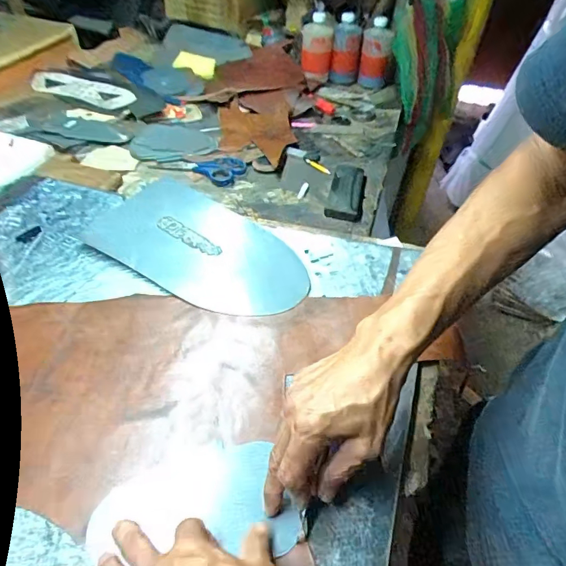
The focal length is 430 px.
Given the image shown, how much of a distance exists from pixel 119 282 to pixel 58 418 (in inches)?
7.16

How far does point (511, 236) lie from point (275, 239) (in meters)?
0.310

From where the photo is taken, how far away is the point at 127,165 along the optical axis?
0.794m

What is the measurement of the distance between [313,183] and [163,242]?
29.8 centimetres

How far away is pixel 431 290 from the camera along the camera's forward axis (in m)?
0.335

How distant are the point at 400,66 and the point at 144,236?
75.8 cm

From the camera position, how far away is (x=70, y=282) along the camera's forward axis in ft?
1.788

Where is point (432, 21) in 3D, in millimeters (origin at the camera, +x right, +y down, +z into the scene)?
(368, -643, 1050)

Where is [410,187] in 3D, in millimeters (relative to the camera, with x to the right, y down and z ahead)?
(458, -345, 1536)

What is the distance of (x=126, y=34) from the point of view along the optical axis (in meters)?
1.228

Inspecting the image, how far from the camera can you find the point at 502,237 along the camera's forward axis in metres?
0.342

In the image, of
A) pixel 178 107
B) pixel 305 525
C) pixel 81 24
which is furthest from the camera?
pixel 81 24

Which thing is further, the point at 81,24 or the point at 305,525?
the point at 81,24

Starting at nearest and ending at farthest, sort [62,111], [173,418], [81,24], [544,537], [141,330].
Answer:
[544,537] < [173,418] < [141,330] < [62,111] < [81,24]

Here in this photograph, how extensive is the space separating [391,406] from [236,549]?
167 millimetres

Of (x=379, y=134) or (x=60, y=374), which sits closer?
(x=60, y=374)

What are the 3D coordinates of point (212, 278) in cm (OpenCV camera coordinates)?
(-8.8, -0.5, 53.2)

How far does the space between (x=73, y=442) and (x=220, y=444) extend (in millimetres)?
137

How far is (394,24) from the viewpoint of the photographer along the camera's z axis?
1025 millimetres

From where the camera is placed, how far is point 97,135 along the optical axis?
830 millimetres

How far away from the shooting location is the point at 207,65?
1.078 metres

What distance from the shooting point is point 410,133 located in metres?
1.181

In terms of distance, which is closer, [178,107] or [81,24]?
[178,107]
